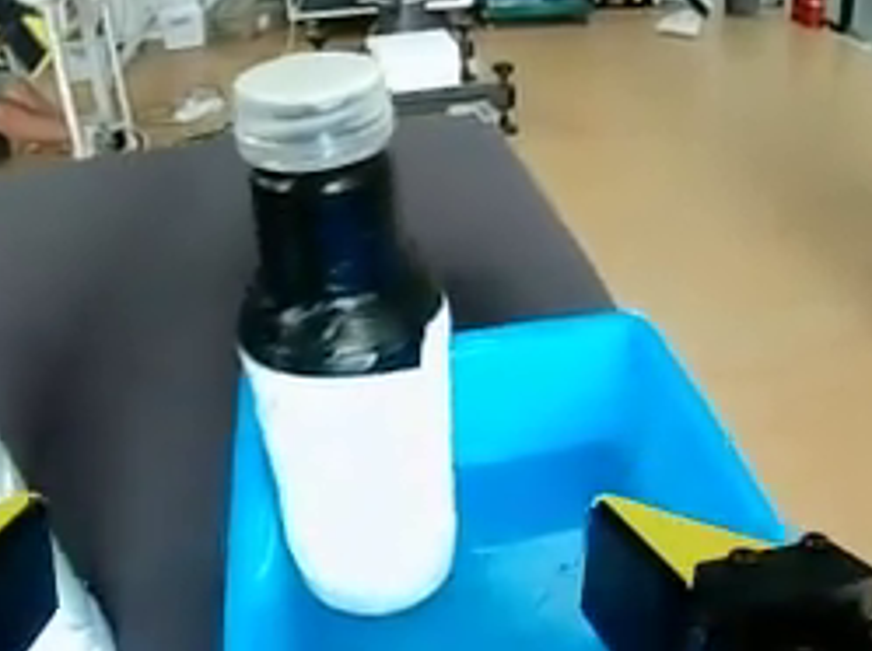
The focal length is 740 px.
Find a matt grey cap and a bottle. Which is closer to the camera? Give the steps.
Matt grey cap: pixel (316, 113), depth ≈ 17.5 cm
Bottle: pixel (341, 323), depth ≈ 19.6 cm
Compare the depths: 17.5 < 19.6
Closer: matt grey cap
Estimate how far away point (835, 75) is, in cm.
278.6
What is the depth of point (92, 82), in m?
2.83
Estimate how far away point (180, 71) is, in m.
3.44
